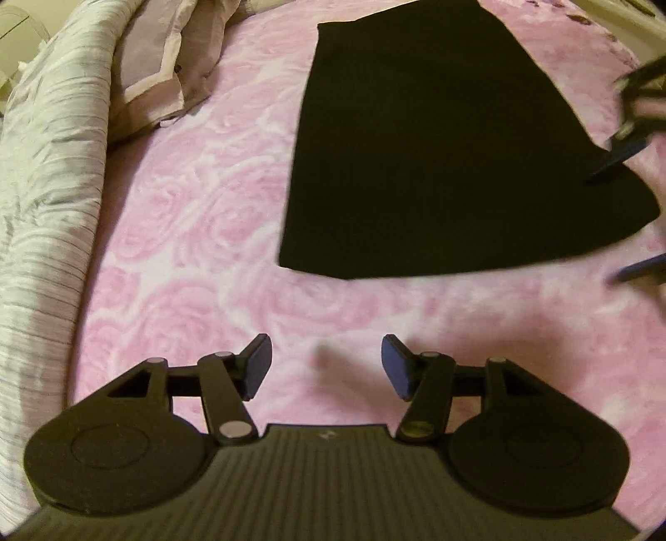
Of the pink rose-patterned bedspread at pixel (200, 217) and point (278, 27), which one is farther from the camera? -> point (278, 27)
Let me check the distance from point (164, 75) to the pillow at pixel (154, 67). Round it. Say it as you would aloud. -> three centimetres
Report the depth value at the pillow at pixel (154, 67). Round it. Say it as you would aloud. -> thirty-five centimetres
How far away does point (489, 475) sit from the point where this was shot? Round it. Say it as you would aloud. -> four centimetres
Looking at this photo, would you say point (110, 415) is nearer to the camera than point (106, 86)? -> yes
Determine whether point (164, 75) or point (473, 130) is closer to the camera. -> point (473, 130)
